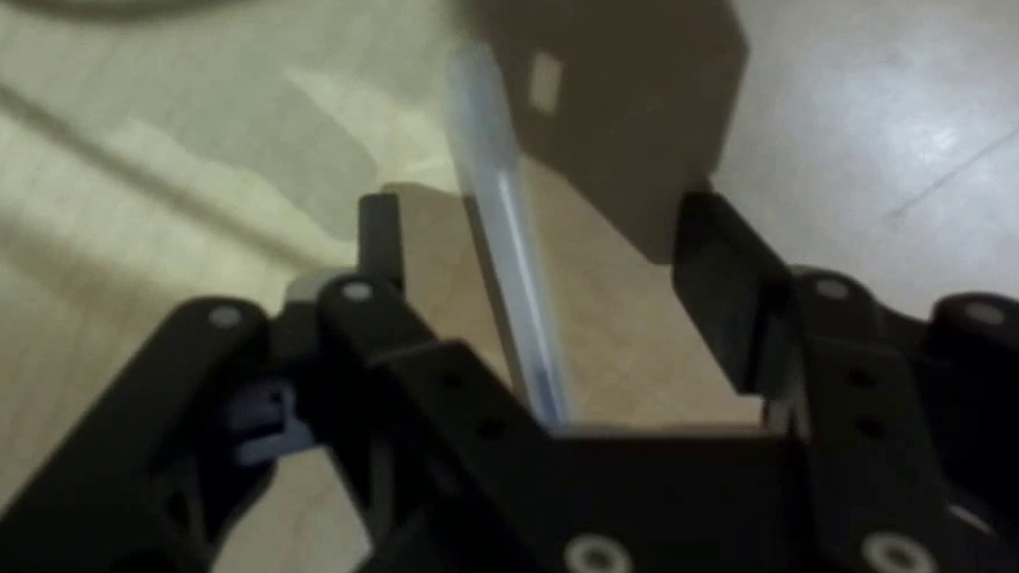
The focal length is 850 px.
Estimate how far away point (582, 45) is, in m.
0.158
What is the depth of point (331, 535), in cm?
22.1
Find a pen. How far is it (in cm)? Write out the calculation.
Pixel: (506, 233)
Endpoints: (477, 243), (534, 230)
Apparent span = sqrt((534 - 477)^2 + (243 - 230)^2) = 58 px
Real span: about 1.2 cm
Distance from the camera = focal length * real span / apparent span = 850 * 1.2 / 58 = 17.6 cm
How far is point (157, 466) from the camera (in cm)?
8.9
